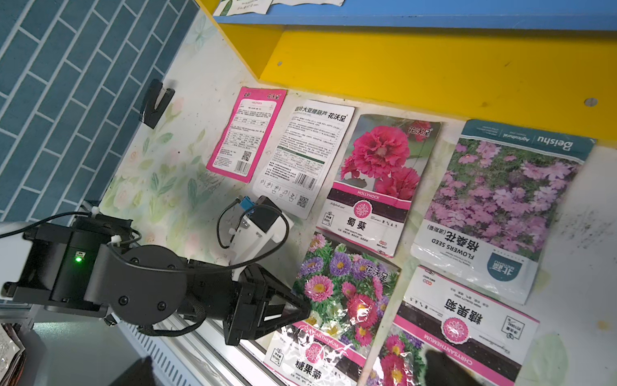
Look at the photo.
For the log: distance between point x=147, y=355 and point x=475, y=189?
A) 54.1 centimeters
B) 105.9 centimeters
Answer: A
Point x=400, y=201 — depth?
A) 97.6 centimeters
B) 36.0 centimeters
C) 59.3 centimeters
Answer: B
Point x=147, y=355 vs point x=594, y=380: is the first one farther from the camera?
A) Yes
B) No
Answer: A
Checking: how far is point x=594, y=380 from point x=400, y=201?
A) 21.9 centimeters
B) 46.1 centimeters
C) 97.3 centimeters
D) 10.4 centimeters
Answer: A
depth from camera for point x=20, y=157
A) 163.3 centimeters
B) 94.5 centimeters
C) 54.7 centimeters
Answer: C
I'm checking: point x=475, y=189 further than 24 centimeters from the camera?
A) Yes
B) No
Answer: A
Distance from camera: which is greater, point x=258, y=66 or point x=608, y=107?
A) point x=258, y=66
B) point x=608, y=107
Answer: A
